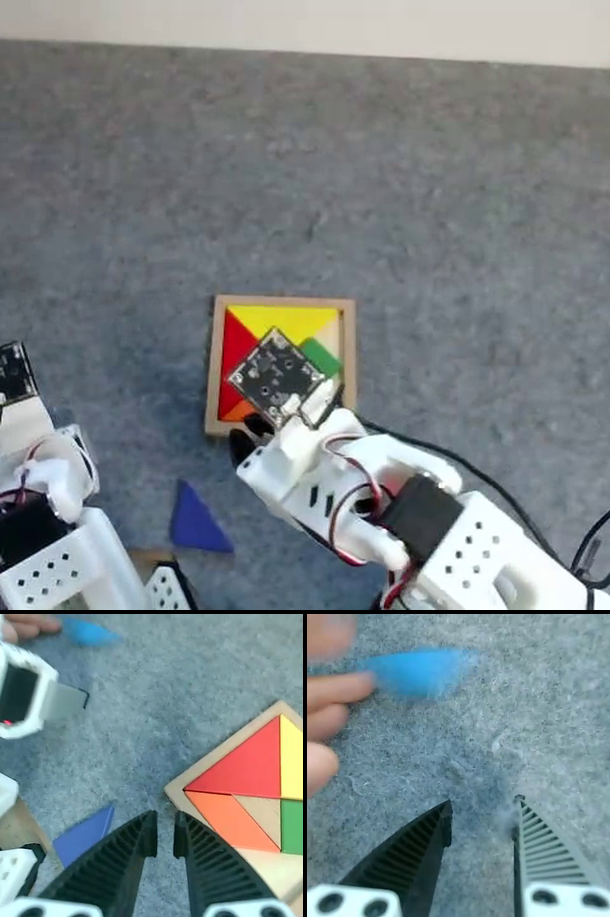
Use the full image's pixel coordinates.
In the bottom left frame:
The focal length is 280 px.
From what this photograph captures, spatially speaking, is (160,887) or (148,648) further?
(148,648)

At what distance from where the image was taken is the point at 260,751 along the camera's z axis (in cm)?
20.9

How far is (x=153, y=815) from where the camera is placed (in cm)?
12.5

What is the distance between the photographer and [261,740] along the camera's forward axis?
0.694 ft

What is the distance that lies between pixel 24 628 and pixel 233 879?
284mm

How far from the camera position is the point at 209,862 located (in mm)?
93

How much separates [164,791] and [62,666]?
0.15 meters

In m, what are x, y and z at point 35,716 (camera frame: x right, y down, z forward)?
(-0.070, -0.029, 0.178)

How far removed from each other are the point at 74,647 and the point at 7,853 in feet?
0.61

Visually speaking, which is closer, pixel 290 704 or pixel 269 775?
pixel 269 775

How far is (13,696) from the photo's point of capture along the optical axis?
0.533ft

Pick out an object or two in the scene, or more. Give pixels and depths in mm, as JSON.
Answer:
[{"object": "tan strip", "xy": [19, 832], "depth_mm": 222}, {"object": "tan triangle", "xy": [262, 812], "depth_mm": 193}, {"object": "red triangle", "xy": [246, 769], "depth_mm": 205}]

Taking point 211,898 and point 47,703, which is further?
point 47,703

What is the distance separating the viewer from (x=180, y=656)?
259mm

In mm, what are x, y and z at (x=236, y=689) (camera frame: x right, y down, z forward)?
(74, -66, 241)

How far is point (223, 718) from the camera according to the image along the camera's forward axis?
23.2 centimetres

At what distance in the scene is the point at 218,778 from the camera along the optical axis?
0.672ft

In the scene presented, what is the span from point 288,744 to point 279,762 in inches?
0.66
